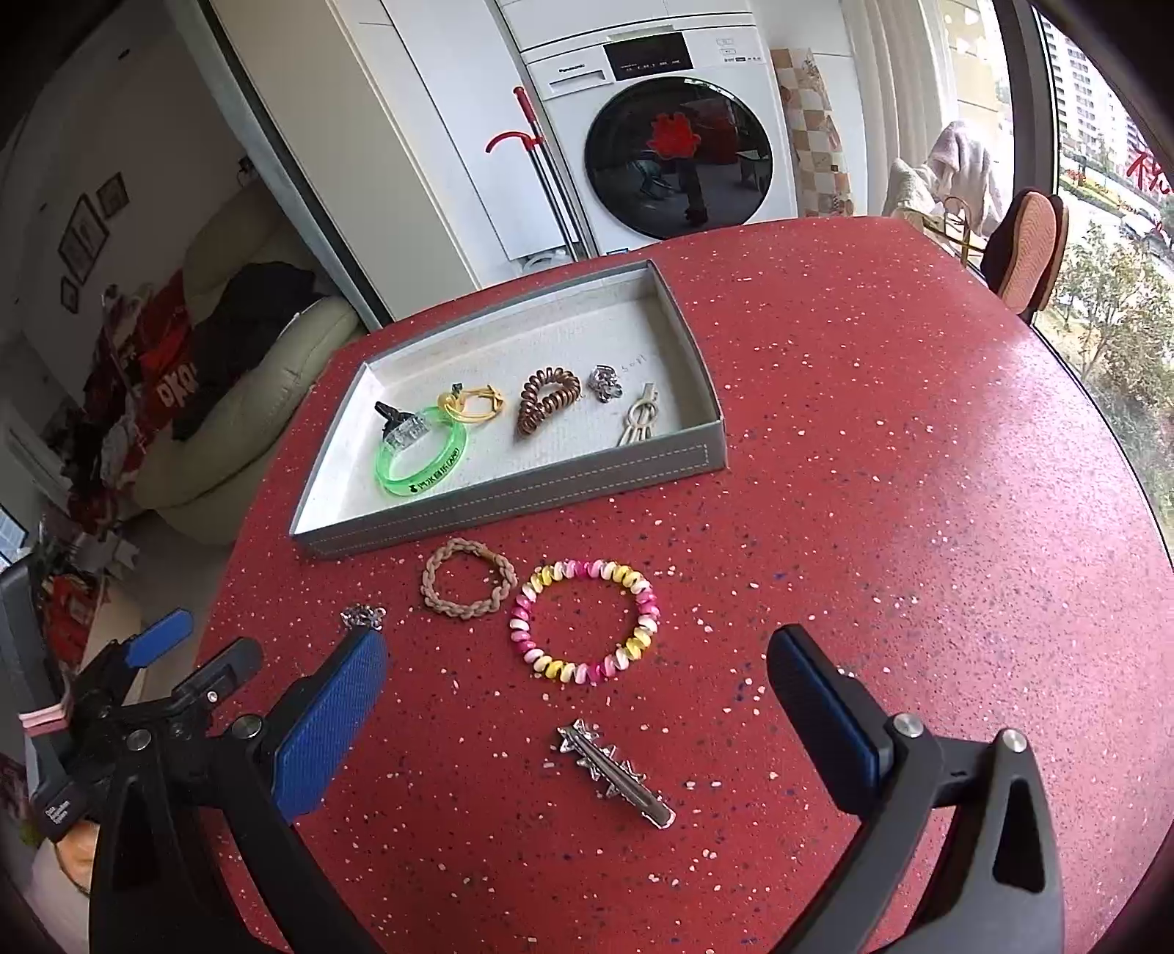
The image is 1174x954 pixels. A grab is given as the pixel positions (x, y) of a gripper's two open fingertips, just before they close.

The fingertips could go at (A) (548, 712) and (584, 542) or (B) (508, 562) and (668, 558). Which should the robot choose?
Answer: A

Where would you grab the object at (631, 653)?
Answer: [[515, 680], [655, 561]]

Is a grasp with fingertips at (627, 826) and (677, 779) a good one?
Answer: Yes

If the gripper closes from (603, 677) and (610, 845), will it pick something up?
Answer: No

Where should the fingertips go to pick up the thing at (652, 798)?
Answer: [[605, 830], [676, 753]]

